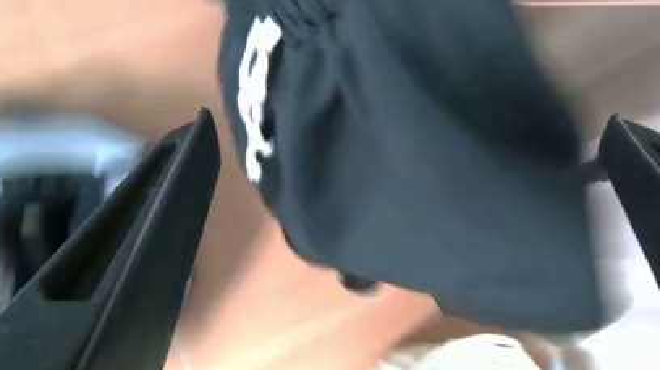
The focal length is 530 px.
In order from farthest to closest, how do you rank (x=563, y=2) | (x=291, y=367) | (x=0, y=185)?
(x=291, y=367) → (x=0, y=185) → (x=563, y=2)

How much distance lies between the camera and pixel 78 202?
1060 millimetres

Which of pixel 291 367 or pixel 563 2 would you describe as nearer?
pixel 563 2

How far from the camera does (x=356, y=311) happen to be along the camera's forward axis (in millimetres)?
1305

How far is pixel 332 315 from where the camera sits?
4.252 feet

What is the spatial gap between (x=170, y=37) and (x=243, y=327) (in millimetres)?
729

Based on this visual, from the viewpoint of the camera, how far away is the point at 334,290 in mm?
1297

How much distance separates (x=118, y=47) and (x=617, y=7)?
43.35 inches

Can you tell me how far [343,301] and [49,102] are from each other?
2.756 feet

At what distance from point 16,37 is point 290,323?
0.936 m

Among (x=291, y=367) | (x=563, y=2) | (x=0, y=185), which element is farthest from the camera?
(x=291, y=367)

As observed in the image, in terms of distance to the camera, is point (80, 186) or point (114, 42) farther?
point (114, 42)

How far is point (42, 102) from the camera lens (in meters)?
1.270

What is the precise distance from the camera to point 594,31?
2.736 feet

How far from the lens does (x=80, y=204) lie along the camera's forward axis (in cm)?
105.6

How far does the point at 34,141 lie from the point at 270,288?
0.593 meters

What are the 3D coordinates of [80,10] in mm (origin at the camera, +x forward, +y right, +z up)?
(1304, -604, 426)

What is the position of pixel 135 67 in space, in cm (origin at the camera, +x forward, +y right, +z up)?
(130.6, -47.1, 28.9)

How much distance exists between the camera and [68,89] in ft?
4.202

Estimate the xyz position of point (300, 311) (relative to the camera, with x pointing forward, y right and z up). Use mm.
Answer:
(1288, -67, -302)

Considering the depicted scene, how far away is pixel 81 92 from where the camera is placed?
128.4 cm

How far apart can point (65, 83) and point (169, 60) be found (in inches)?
9.47

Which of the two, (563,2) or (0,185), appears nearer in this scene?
(563,2)
